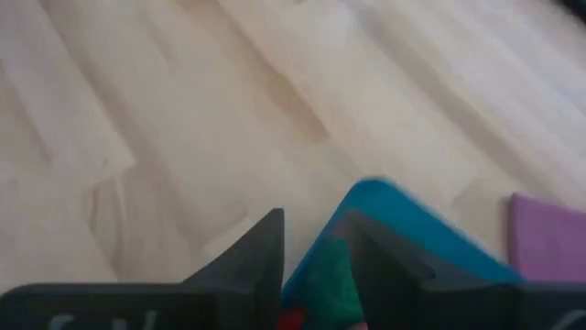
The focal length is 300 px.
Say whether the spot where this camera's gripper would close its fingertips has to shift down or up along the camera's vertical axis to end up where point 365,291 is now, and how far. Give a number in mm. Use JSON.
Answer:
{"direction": "down", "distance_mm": 18}

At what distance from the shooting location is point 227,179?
0.734ft

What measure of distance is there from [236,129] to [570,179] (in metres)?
0.310

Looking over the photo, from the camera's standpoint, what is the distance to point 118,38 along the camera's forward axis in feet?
0.849

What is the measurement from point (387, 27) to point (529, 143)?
7.14 inches

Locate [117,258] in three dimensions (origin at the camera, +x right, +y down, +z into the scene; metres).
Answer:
(-0.112, 0.060, 0.192)

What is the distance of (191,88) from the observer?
250 millimetres

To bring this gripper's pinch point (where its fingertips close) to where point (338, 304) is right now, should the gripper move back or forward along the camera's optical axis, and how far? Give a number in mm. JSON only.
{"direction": "forward", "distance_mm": 56}

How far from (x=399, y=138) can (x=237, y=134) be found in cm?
14.1

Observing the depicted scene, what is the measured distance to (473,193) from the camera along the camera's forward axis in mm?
252

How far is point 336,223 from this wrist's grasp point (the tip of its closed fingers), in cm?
5.3

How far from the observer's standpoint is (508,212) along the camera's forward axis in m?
0.250

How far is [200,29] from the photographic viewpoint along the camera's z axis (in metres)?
0.276

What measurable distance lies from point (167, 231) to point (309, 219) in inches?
3.94

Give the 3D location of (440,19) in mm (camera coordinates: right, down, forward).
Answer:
(171, -167, 335)

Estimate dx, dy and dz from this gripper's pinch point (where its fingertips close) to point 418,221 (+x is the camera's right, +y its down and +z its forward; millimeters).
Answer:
(61, 12, 56)

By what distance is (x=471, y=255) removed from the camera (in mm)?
160

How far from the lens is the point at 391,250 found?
0.072 metres

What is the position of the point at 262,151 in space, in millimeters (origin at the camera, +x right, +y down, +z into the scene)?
(-22, -12, 237)

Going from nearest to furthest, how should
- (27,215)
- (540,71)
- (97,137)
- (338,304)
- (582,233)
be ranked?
(338,304) → (27,215) → (97,137) → (582,233) → (540,71)

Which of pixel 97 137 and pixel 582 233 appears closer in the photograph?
pixel 97 137

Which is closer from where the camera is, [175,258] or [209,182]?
[175,258]

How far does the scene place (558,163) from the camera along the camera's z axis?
0.279m

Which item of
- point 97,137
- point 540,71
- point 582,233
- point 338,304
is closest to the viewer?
point 338,304

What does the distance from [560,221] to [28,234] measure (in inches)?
15.69

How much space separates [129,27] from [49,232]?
18.3 centimetres

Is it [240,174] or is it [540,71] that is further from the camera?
[540,71]
